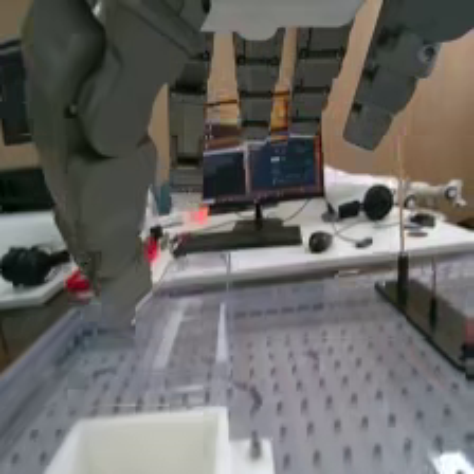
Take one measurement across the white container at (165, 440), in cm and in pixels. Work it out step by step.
Actual size ≈ 15.1 cm
Edges: (64, 440), (269, 440)
Apparent size = 269 - 64 = 205 px
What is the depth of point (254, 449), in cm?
22.9
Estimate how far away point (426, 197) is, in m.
2.446
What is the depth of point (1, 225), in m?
1.029
